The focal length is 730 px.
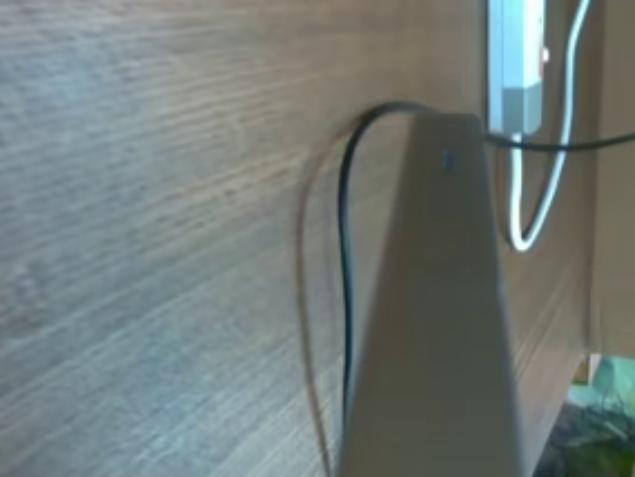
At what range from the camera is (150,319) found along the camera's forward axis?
0.213m

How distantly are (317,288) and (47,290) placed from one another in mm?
125

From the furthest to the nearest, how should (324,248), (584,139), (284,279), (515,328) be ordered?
(584,139)
(515,328)
(324,248)
(284,279)

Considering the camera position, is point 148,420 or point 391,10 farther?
point 391,10

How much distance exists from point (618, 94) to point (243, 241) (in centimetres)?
66.4

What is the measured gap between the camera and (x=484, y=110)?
44.5 centimetres

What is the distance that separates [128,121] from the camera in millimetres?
201

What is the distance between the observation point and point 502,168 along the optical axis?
48.8 centimetres

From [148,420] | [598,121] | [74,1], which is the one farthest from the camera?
[598,121]

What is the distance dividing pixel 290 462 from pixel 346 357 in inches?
2.05

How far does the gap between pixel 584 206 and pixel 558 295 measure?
0.468 ft

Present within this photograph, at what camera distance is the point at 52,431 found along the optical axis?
0.187 metres

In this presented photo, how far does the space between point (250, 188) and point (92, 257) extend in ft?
0.223

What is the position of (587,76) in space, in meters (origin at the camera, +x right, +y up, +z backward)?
(0.278, 0.167, -0.717)

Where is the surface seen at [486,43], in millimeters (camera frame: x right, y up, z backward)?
(105, 120, -439)

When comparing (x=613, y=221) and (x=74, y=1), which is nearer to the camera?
(x=74, y=1)

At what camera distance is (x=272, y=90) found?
0.836 feet

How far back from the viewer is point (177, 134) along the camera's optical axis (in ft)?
0.710

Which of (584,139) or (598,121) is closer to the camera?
(584,139)

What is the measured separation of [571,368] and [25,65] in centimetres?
75.7

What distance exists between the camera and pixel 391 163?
1.113ft

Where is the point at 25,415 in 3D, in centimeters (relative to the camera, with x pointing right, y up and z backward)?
(-6.8, -4.2, -18.1)

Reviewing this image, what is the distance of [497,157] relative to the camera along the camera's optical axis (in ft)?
1.570
